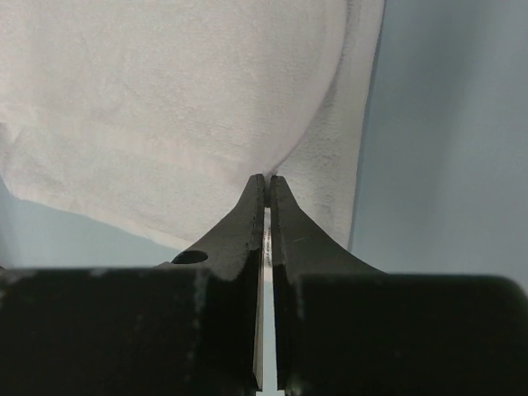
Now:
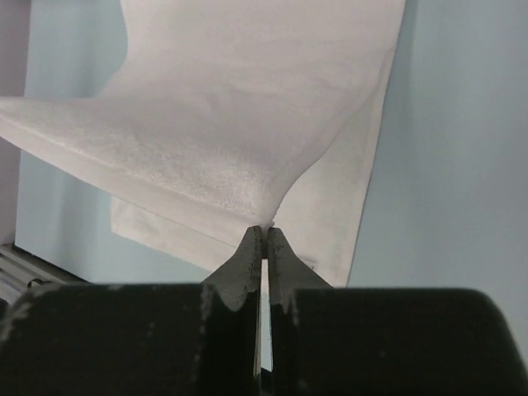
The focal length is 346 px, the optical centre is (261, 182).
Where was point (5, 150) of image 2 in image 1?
out of view
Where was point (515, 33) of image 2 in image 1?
out of view
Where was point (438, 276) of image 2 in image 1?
out of view
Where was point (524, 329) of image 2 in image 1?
out of view
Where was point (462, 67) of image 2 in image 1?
out of view
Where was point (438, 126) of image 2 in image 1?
[518, 149]
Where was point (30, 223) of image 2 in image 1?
out of view
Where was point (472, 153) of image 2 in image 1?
out of view
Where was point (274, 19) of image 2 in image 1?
out of view
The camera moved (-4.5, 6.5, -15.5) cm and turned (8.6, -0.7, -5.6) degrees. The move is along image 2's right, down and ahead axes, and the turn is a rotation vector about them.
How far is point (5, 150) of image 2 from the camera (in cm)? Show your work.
In image 1: out of view, so can't triangulate
Depth by eye ≈ 69.7 cm
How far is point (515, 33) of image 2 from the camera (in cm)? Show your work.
In image 1: out of view, so can't triangulate
Depth by eye ≈ 26.1 cm
